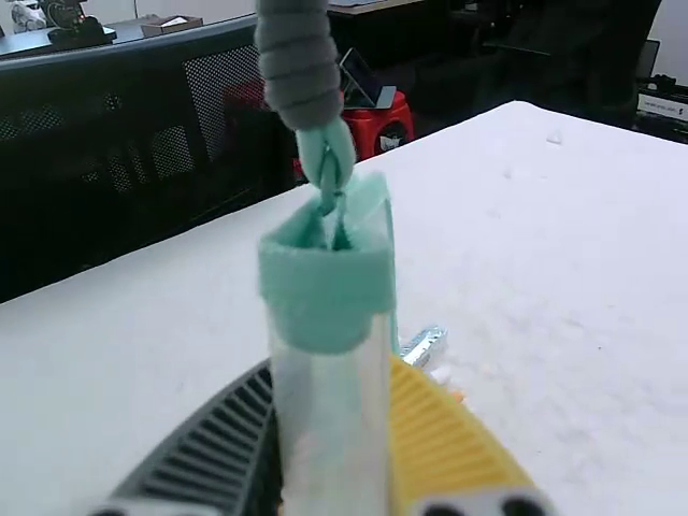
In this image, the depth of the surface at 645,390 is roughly 31 centimeters.
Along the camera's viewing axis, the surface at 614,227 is 46 centimeters out.
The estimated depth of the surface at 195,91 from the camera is 55 centimeters.
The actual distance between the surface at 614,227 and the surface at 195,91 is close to 46 centimeters.
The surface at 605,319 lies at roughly 36 centimeters from the camera.
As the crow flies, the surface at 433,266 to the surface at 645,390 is 19 centimeters.
